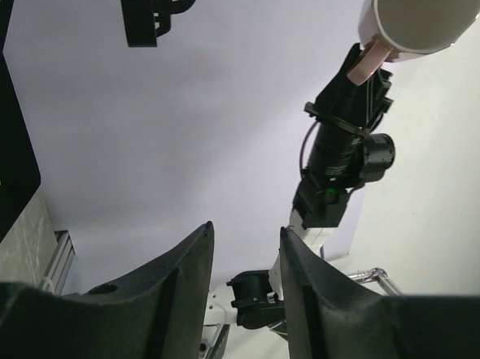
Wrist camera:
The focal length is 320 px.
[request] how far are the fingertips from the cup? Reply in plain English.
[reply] It measures 8.9 in.
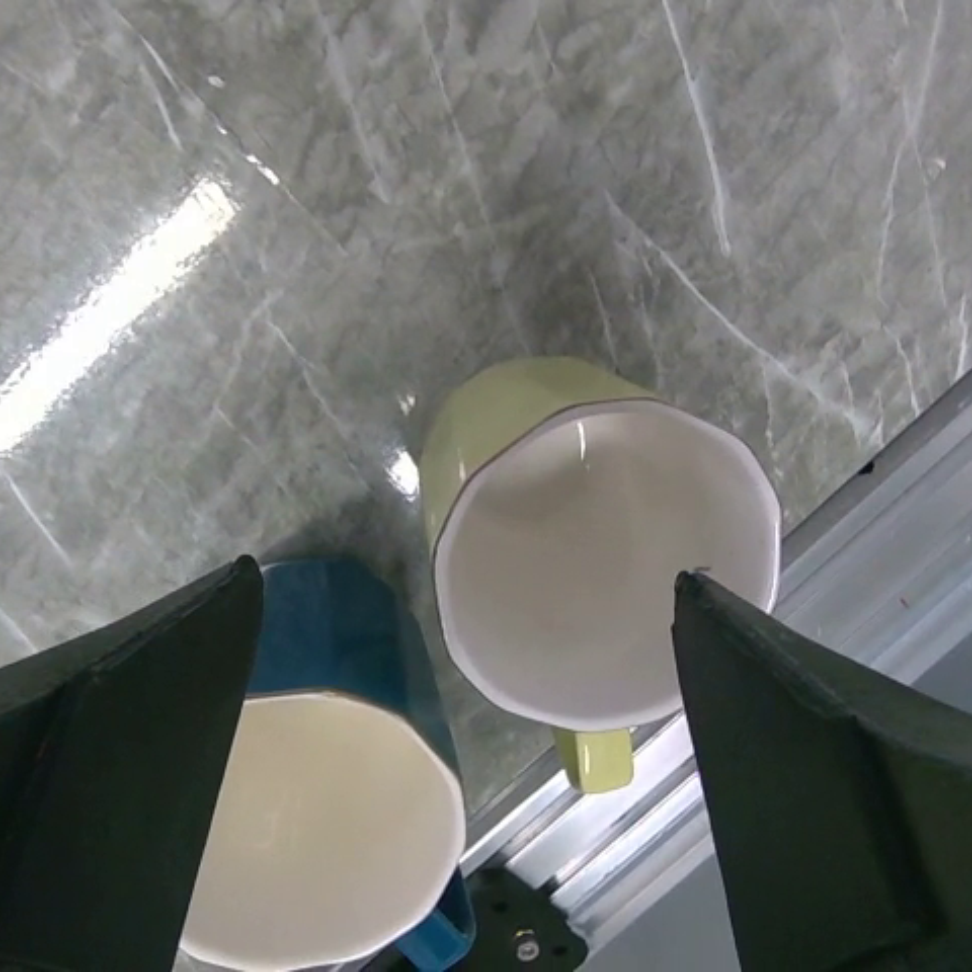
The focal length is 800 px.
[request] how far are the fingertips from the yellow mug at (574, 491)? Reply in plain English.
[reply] It measures 5.9 in.
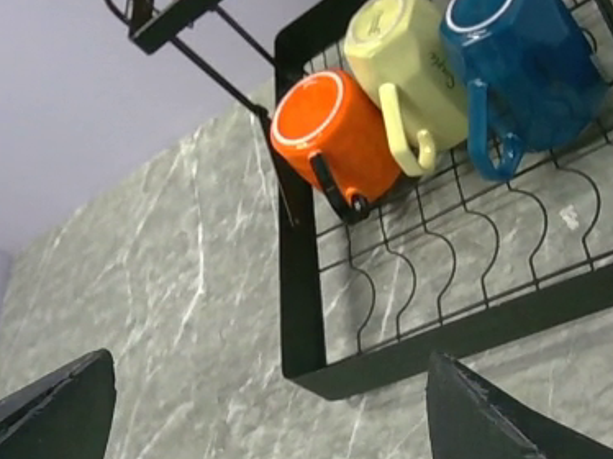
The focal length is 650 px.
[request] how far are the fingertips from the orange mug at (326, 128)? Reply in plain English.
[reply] It measures 14.5 in.
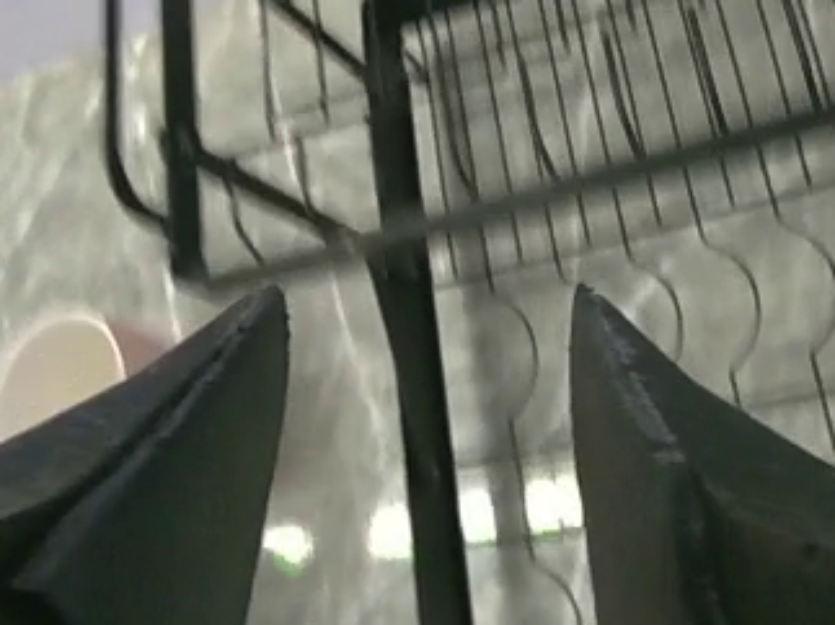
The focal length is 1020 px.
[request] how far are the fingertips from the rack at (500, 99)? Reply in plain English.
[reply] It measures 16.6 in.
